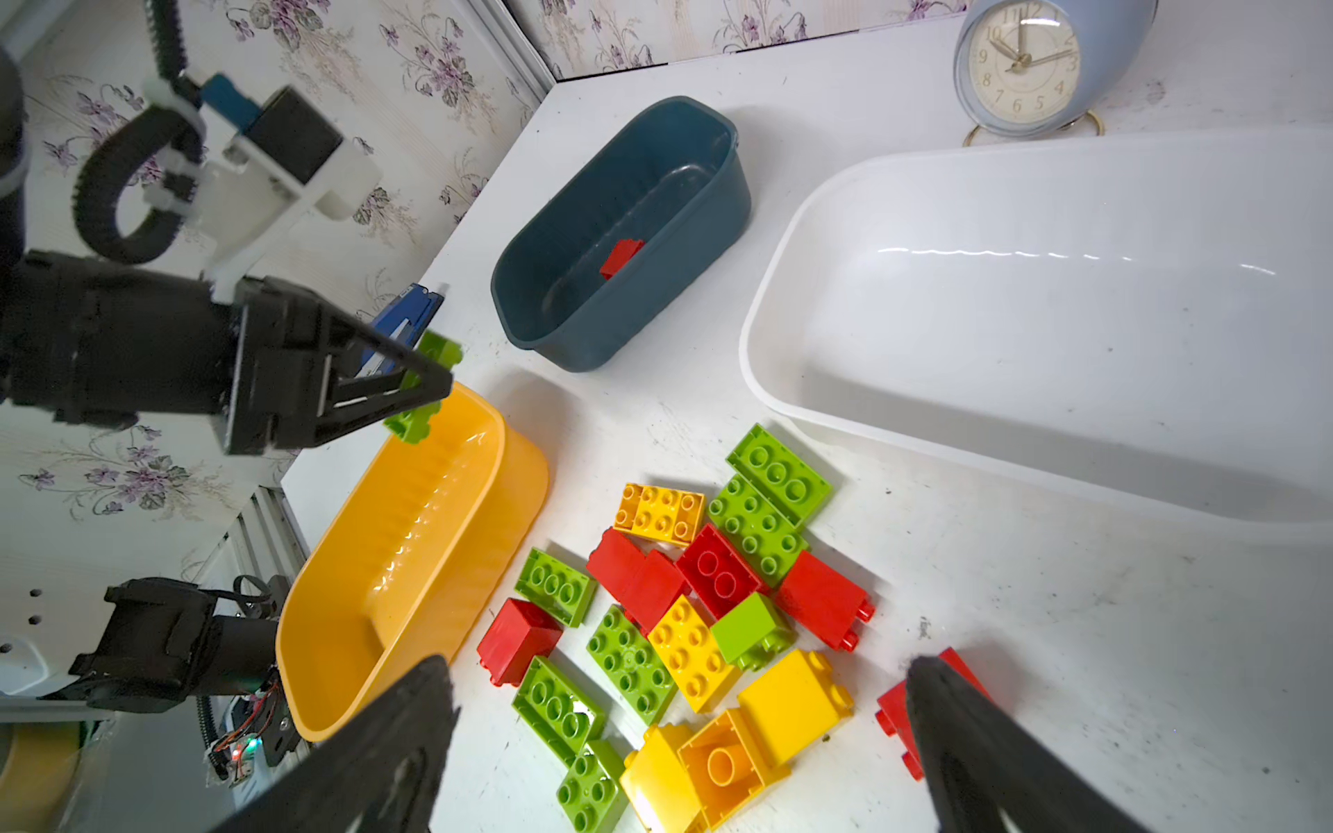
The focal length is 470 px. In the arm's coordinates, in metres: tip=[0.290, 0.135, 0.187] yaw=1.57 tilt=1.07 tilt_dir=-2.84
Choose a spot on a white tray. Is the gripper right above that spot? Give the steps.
White tray: pixel (1057, 314)
Where the gripper would land: (828, 691)
Gap right in the picture: about 0.145 m
Gap up in the picture: about 0.166 m
Picture right, in the arm's axes = (cos(yaw), sin(yaw)) = (cos(1.57), sin(1.57)) = (0.001, 1.000)
Picture up, in the arm's axes = (-sin(yaw), cos(yaw)) = (-1.000, 0.001)
Move = gap right * picture right + gap up * picture up = 0.145 * (0.001, 1.000) + 0.166 * (-1.000, 0.001) = (-0.166, 0.145) m
Goal = tip + move = (0.290, 0.135) + (-0.166, 0.145) = (0.124, 0.280) m
Length of the move = sqrt((-0.166)^2 + 0.145^2) = 0.220 m
Lined up (within 0.02 m)? 0.220 >= 0.02, so no
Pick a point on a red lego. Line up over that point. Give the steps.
Red lego: pixel (821, 600)
Where the gripper would land: (828, 691)
Gap right in the picture: about -0.001 m
Gap up in the picture: about 0.039 m
Picture right, in the arm's axes = (cos(yaw), sin(yaw)) = (cos(1.57), sin(1.57)) = (0.001, 1.000)
Picture up, in the arm's axes = (-sin(yaw), cos(yaw)) = (-1.000, 0.001)
Move = gap right * picture right + gap up * picture up = -0.001 * (0.001, 1.000) + 0.039 * (-1.000, 0.001) = (-0.039, -0.001) m
Goal = tip + move = (0.290, 0.135) + (-0.039, -0.001) = (0.251, 0.134) m
Length of the move = sqrt((-0.039)^2 + (-0.001)^2) = 0.039 m
Lined up already (within 0.02 m)? 0.039 >= 0.02, so no
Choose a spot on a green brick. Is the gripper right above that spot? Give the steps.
Green brick: pixel (622, 652)
Where the gripper would land: (828, 691)
Gap right in the picture: about -0.128 m
Gap up in the picture: about 0.022 m
Picture right, in the arm's axes = (cos(yaw), sin(yaw)) = (cos(1.57), sin(1.57)) = (0.001, 1.000)
Picture up, in the arm's axes = (-sin(yaw), cos(yaw)) = (-1.000, 0.001)
Move = gap right * picture right + gap up * picture up = -0.128 * (0.001, 1.000) + 0.022 * (-1.000, 0.001) = (-0.022, -0.128) m
Goal = tip + move = (0.290, 0.135) + (-0.022, -0.128) = (0.268, 0.007) m
Length of the move = sqrt((-0.022)^2 + (-0.128)^2) = 0.130 m
Lined up (within 0.02 m)? 0.130 >= 0.02, so no
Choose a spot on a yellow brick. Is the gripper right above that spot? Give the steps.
Yellow brick: pixel (682, 640)
Where the gripper would land: (828, 691)
Gap right in the picture: about -0.080 m
Gap up in the picture: about 0.025 m
Picture right, in the arm's axes = (cos(yaw), sin(yaw)) = (cos(1.57), sin(1.57)) = (0.001, 1.000)
Picture up, in the arm's axes = (-sin(yaw), cos(yaw)) = (-1.000, 0.001)
Move = gap right * picture right + gap up * picture up = -0.080 * (0.001, 1.000) + 0.025 * (-1.000, 0.001) = (-0.025, -0.080) m
Goal = tip + move = (0.290, 0.135) + (-0.025, -0.080) = (0.265, 0.055) m
Length of the move = sqrt((-0.025)^2 + (-0.080)^2) = 0.084 m
Lined up (within 0.02 m)? 0.084 >= 0.02, so no
